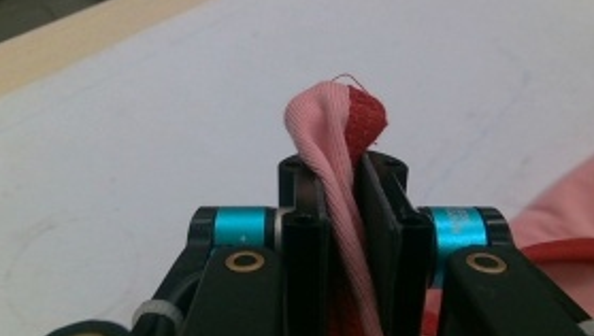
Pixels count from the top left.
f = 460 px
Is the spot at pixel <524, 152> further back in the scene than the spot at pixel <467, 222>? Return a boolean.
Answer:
true
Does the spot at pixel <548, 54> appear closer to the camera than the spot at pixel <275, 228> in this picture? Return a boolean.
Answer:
false
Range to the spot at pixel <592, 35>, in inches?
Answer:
13.1 inches
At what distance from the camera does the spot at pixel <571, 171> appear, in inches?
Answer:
9.1 inches
